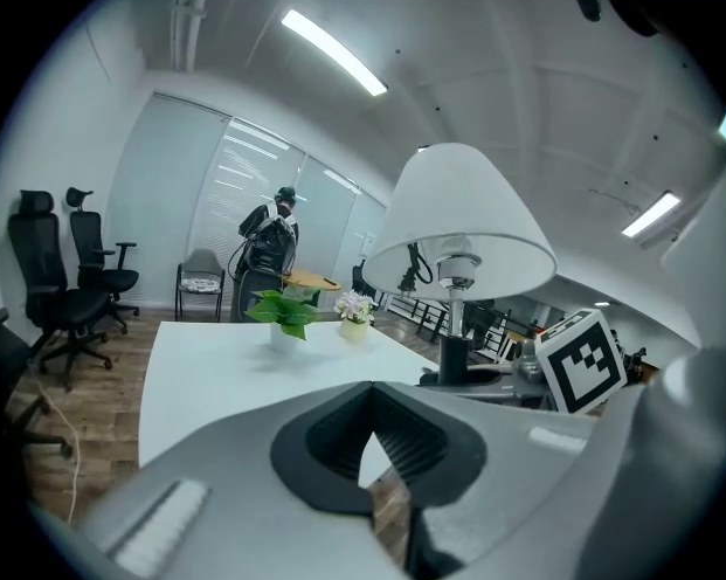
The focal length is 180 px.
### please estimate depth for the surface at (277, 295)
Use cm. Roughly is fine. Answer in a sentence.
The surface at (277, 295) is at a depth of 44 centimetres.

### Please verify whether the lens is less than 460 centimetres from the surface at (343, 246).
Yes.

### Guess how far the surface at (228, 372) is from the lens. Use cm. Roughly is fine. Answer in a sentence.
From where the picture was taken, the surface at (228, 372) is about 32 centimetres away.

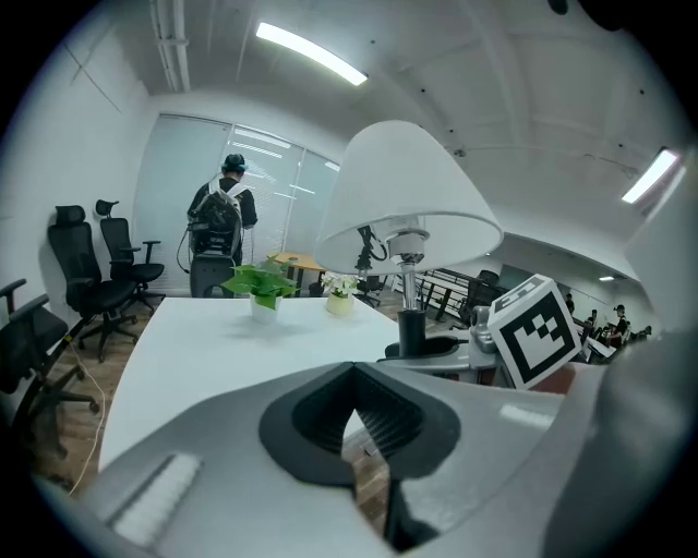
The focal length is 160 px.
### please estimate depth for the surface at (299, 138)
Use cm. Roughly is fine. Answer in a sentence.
The surface at (299, 138) is at a depth of 188 centimetres.

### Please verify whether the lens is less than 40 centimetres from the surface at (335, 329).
No.

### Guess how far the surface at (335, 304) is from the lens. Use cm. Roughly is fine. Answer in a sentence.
From where the picture was taken, the surface at (335, 304) is about 66 centimetres away.

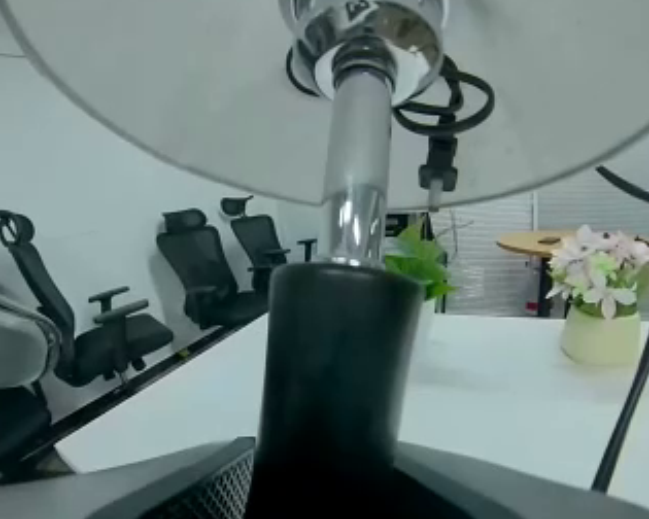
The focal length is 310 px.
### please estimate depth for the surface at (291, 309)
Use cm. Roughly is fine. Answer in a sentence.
The surface at (291, 309) is at a depth of 7 centimetres.

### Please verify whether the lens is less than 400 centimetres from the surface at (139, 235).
Yes.

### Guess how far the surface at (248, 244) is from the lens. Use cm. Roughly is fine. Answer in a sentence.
From where the picture was taken, the surface at (248, 244) is about 247 centimetres away.

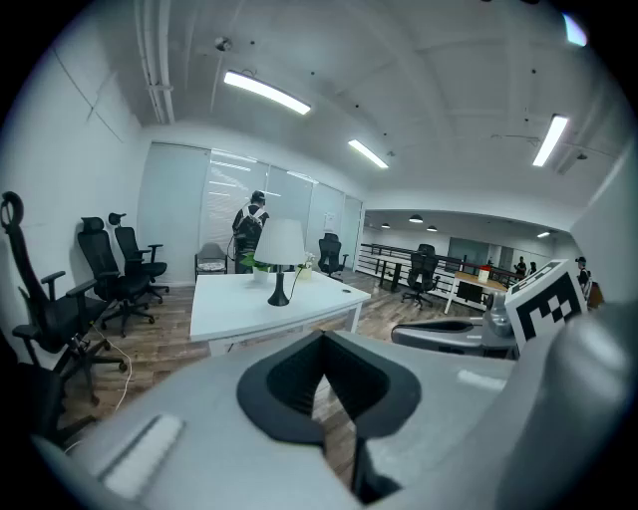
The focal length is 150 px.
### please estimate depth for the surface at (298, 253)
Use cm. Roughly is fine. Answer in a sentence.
The surface at (298, 253) is at a depth of 57 centimetres.

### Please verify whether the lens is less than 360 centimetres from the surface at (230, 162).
Yes.

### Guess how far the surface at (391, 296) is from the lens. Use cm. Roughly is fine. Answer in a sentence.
From where the picture was taken, the surface at (391, 296) is about 281 centimetres away.

